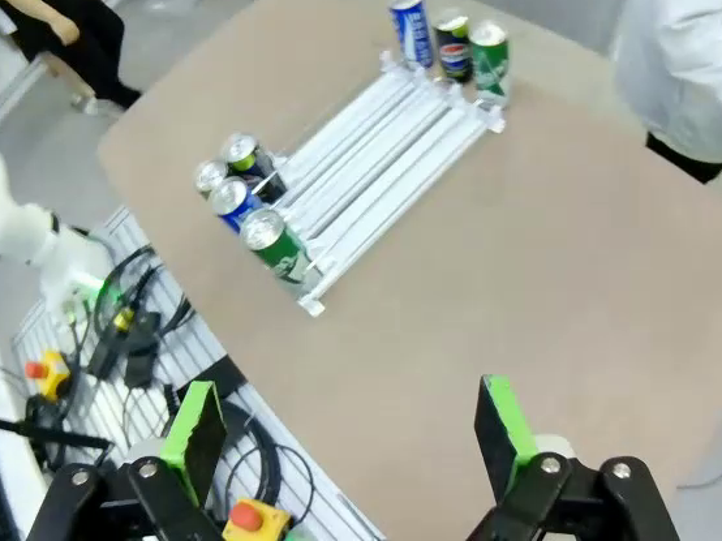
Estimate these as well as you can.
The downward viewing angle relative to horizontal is 61°.
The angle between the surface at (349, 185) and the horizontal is 1°.
